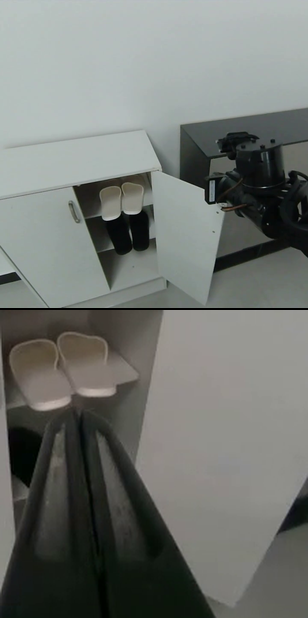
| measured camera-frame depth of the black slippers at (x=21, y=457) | 72.7 centimeters |
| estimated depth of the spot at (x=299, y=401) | 56.2 centimeters |
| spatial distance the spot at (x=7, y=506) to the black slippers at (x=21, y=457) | 14.6 centimeters |
